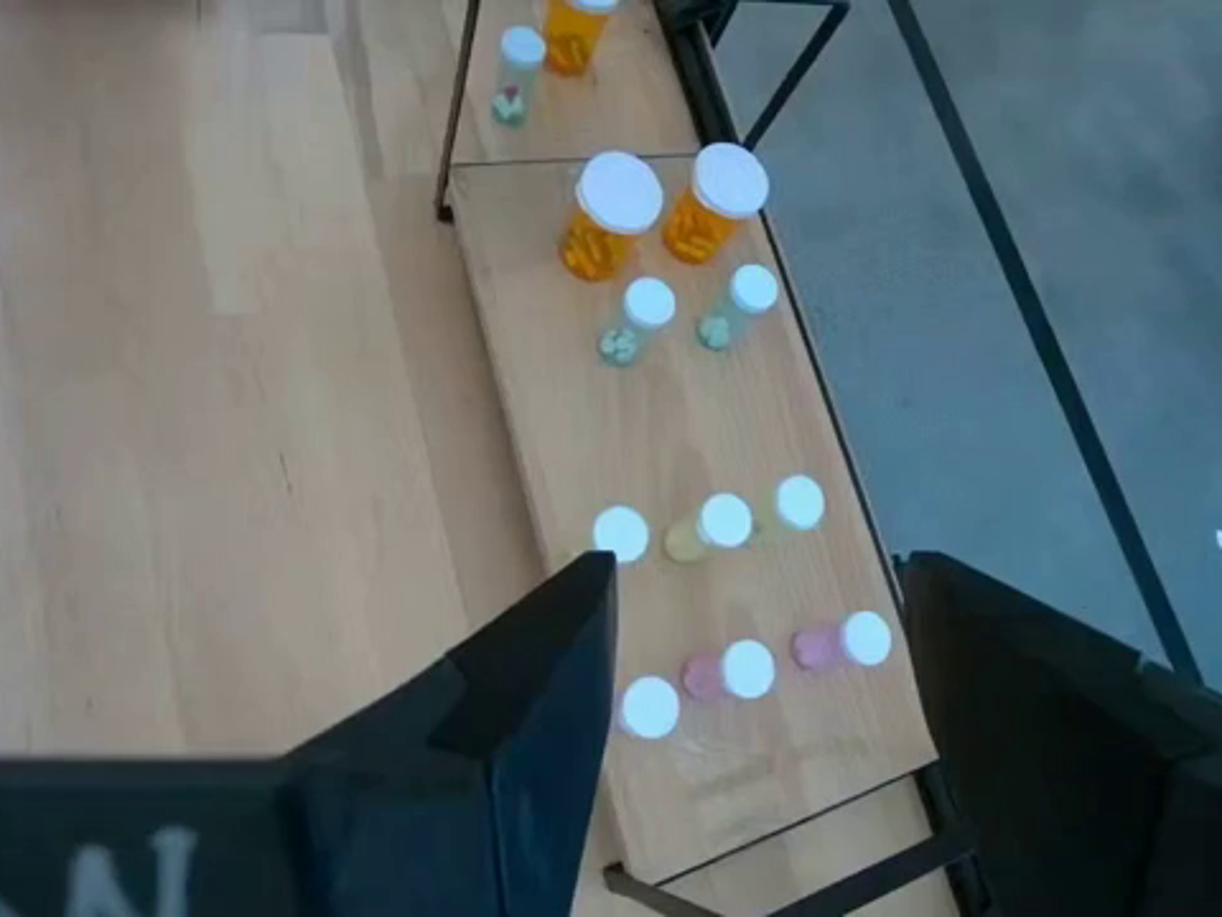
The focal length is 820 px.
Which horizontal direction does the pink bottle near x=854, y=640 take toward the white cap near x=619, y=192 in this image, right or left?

Left

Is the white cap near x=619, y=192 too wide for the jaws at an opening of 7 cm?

No

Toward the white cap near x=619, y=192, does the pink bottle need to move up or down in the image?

Up

